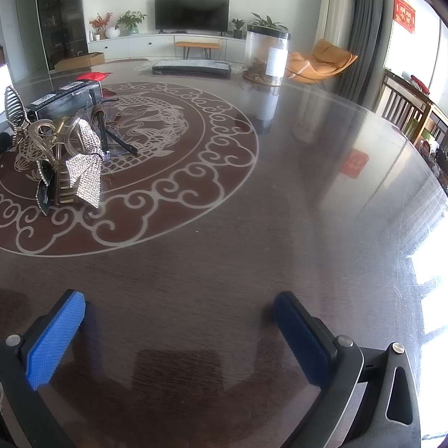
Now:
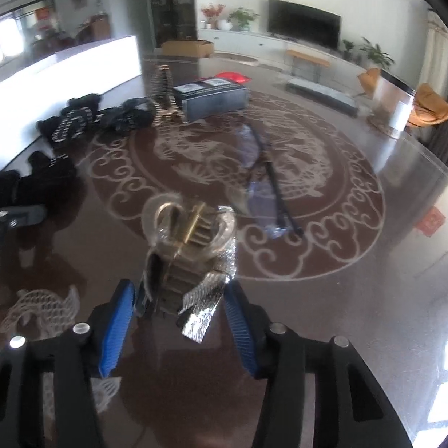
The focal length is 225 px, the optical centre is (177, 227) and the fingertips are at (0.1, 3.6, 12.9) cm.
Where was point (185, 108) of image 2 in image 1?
[38, 118]
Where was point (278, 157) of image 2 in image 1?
[124, 133]
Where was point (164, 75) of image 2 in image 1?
[15, 95]
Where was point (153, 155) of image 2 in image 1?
[14, 170]
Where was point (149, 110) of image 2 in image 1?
[9, 131]
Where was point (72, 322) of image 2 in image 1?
out of view
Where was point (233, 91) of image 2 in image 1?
[85, 89]
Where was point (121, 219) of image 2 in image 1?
out of view
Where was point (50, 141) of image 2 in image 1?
out of view
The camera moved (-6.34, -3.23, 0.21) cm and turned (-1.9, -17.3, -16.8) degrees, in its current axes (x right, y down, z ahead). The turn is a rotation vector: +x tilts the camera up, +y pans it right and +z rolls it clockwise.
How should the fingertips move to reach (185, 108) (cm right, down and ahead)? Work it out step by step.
Same point in image 1: (38, 118)
Lens distortion: too large to triangulate
Estimated depth ≈ 23.7 cm
Right of the camera ≈ 0.9 cm
Down from the camera ≈ -14.0 cm
Offset = (right, down, depth) - fingertips = (0.9, -14.0, 23.7) - (0.1, 3.6, 12.9) = (0.8, -17.6, 10.8) cm
Between the fingers? no
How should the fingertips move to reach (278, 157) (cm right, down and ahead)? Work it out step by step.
Same point in image 1: (124, 133)
Lens distortion: too large to triangulate
Estimated depth ≈ 20.9 cm
Right of the camera ≈ 10.6 cm
Down from the camera ≈ -7.4 cm
Offset = (right, down, depth) - fingertips = (10.6, -7.4, 20.9) - (0.1, 3.6, 12.9) = (10.5, -11.0, 8.0) cm
Between the fingers? no
